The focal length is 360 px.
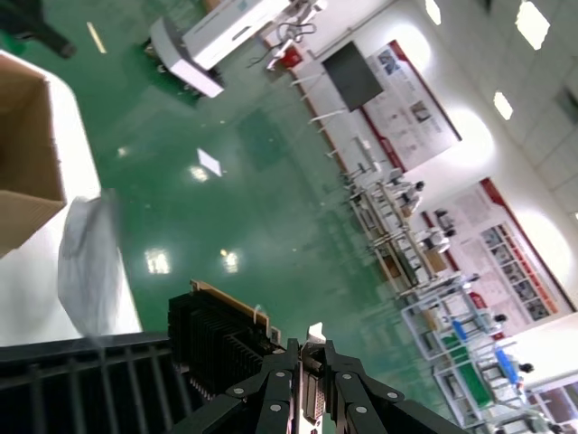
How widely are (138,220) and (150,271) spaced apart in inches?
11.93

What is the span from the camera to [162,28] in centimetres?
289.0

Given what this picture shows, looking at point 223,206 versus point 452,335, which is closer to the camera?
point 223,206

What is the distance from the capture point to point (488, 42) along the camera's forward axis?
671.9cm

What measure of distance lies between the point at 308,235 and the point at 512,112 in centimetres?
595.7

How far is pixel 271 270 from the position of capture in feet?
9.781

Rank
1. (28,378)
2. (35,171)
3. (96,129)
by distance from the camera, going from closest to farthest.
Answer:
(28,378) < (35,171) < (96,129)

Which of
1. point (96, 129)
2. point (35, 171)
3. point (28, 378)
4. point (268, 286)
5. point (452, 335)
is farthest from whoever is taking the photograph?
point (452, 335)

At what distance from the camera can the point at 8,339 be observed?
458mm

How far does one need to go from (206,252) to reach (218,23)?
1.989 meters

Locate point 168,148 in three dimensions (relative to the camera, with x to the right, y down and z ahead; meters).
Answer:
(-0.878, -0.506, 2.532)

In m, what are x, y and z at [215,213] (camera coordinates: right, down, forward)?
(-0.562, -0.041, 2.639)

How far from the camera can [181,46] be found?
299.5 centimetres

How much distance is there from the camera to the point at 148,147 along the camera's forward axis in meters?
2.311

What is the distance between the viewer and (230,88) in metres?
4.729

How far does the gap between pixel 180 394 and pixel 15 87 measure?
530 mm

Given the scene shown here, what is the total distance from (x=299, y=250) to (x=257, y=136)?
1.754m

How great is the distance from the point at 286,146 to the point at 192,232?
380.8 cm

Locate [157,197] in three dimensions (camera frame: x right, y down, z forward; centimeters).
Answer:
(-80.1, -13.1, 212.3)

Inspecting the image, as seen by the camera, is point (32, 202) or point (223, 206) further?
point (223, 206)

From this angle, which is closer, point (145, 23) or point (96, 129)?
point (96, 129)

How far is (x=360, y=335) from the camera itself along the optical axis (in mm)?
4181

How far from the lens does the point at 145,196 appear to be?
2037 millimetres
